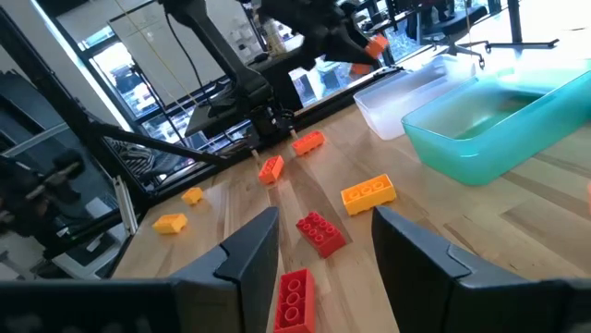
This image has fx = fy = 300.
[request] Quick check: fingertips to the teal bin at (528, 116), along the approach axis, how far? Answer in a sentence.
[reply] Depth-wise, along the approach, the teal bin at (528, 116) lies in front of the fingers by 210 millimeters.
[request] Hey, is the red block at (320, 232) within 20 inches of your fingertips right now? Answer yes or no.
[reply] Yes
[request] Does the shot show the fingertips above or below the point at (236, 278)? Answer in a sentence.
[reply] In the shot, the fingertips are above the point at (236, 278).
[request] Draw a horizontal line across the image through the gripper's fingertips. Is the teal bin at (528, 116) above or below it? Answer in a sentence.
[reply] The teal bin at (528, 116) appears above the gripper's fingertips in the image.
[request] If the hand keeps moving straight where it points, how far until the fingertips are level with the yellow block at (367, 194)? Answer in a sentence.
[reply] Counting only the direction the gripper points, the yellow block at (367, 194) is ahead of the jaw tips by 242 millimeters.
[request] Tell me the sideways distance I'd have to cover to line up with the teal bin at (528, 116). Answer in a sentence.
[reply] Taken left-right from the claw, the teal bin at (528, 116) is located 223 millimeters right.
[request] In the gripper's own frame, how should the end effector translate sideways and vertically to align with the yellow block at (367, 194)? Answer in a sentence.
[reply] The alignment correction needed for the yellow block at (367, 194) in the gripper's frame is 71 millimeters right and 106 millimeters down.
